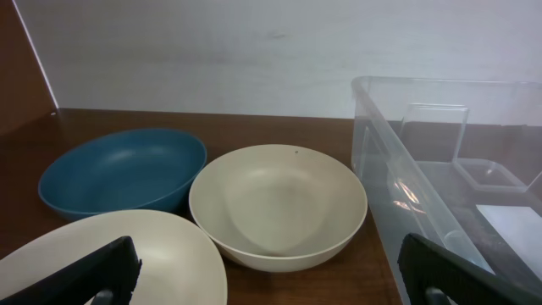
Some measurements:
the blue plate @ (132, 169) depth (from camera): 16.8 inches.
required lateral move for the blue plate: Left.
the white bowl @ (277, 199) L-R distance from jaws: Right by 0.3 inches.
